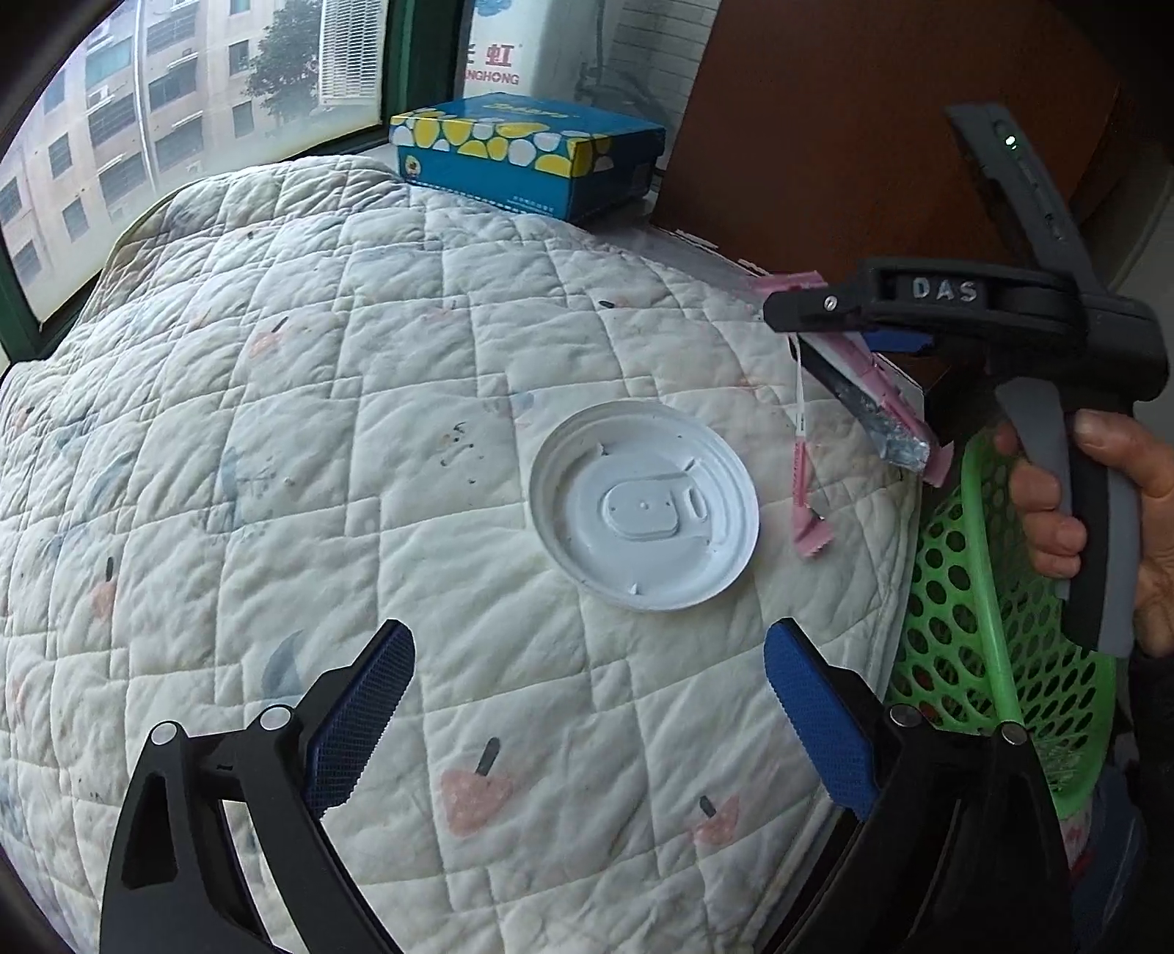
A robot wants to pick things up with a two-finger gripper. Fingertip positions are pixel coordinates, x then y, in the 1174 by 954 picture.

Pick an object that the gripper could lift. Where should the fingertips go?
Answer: [[767, 488], [819, 488]]

